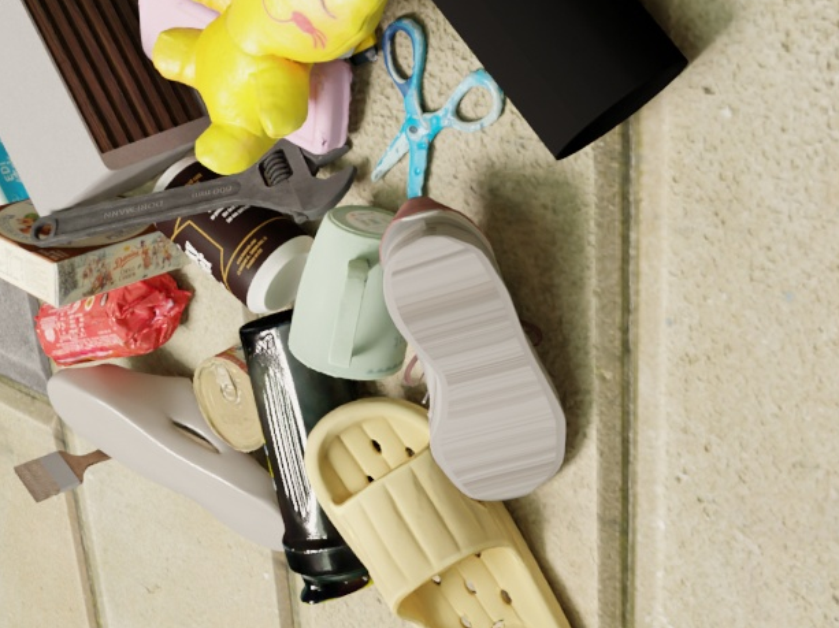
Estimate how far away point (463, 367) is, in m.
0.784
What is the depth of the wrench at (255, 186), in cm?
94.0
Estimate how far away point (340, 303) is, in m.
0.824
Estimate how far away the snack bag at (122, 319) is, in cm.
113.3
